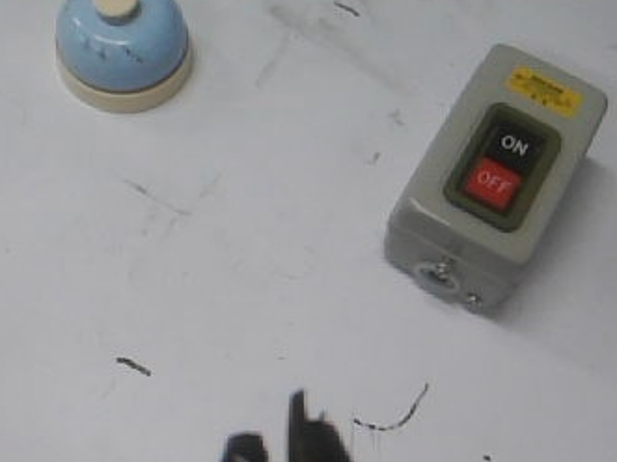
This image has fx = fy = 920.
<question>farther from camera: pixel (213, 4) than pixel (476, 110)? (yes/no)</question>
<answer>Yes.</answer>
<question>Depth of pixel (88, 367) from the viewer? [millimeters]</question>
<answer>366mm.</answer>
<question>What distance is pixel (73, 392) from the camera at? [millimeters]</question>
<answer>361mm.</answer>
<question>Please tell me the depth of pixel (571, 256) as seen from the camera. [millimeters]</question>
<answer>415mm.</answer>
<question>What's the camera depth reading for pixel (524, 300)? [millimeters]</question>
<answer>403mm.</answer>
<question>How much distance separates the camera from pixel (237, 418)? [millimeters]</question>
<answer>366mm.</answer>
